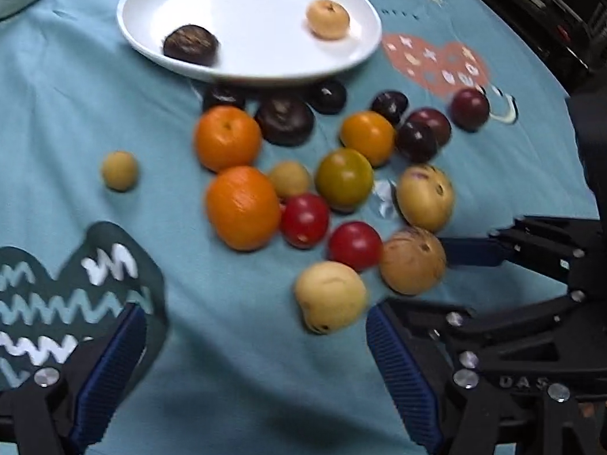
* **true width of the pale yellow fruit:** 3.6 cm.
